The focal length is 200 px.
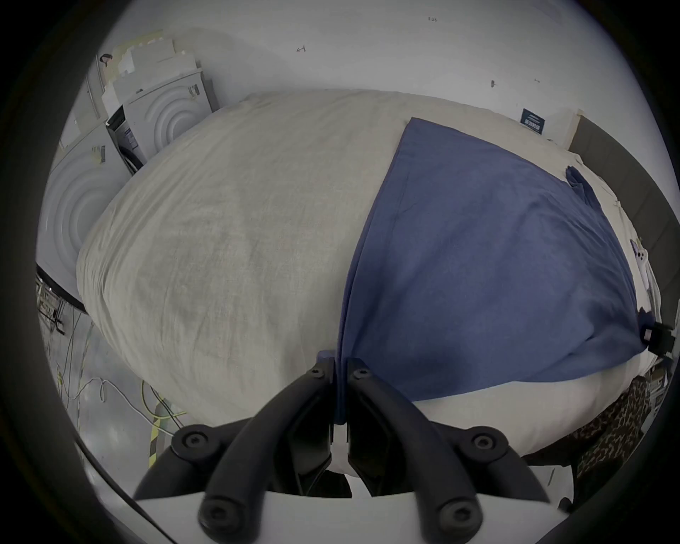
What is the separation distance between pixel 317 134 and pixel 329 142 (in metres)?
0.048

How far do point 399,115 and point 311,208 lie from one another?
363 mm

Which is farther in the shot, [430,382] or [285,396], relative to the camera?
[430,382]

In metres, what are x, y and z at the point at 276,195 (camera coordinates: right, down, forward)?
(-0.071, -0.085, 0.203)

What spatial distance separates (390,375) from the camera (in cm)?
11.4

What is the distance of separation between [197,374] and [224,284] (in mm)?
77

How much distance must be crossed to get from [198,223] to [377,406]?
248mm

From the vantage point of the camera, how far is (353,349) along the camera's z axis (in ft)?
0.391

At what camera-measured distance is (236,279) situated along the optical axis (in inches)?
5.97

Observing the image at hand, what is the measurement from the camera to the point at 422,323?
12.7cm

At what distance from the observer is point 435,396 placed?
0.349 ft

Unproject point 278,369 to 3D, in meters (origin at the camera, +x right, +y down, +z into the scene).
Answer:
(-0.040, 0.062, 0.116)

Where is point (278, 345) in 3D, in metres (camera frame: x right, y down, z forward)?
(-0.041, 0.048, 0.124)

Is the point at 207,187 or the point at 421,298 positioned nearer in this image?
the point at 421,298

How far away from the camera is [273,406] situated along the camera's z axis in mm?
61

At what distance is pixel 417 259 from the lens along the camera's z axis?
0.492 feet

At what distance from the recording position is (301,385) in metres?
0.076

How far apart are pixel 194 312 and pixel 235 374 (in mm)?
67

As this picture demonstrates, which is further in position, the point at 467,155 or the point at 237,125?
the point at 237,125

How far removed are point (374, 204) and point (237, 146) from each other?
31.2cm

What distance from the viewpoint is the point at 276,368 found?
116 mm

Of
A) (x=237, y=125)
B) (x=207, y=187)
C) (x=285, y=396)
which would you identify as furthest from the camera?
(x=237, y=125)

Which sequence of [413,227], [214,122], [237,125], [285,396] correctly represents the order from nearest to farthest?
[285,396]
[413,227]
[237,125]
[214,122]
